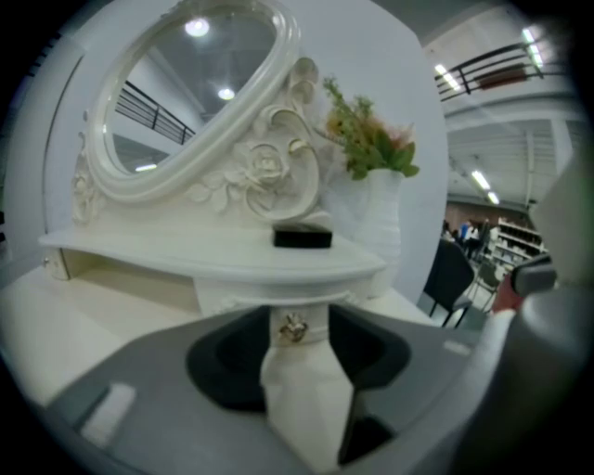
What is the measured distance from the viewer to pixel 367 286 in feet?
0.424

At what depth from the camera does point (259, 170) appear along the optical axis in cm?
17.8

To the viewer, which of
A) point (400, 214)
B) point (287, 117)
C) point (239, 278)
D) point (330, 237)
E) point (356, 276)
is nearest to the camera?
point (239, 278)

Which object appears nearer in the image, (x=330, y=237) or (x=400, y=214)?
(x=330, y=237)

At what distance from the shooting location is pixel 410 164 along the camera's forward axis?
17.9cm

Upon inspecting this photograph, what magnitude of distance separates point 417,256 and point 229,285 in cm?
55.6

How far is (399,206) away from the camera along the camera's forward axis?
332 mm

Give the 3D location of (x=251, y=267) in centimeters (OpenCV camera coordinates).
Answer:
(-3.5, 2.2, 9.9)

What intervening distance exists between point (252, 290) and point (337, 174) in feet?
0.877

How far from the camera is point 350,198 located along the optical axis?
292 mm

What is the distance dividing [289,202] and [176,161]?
0.619 ft

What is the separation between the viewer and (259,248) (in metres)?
0.135

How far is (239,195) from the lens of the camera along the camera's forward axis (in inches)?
7.73

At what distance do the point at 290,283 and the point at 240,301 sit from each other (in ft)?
0.162

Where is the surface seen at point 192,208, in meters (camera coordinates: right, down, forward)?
(-0.168, -0.047, 0.190)

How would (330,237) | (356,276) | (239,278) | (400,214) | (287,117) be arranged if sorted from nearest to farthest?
(239,278) < (356,276) < (330,237) < (287,117) < (400,214)

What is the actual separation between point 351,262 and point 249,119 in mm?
236

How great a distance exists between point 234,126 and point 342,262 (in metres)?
0.230

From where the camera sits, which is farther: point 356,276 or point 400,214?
point 400,214

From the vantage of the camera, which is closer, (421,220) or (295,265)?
(295,265)

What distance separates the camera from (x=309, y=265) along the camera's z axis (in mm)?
112

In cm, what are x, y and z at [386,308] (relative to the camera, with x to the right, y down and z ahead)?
(13.7, 11.0, 18.2)

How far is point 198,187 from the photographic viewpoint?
0.605 feet
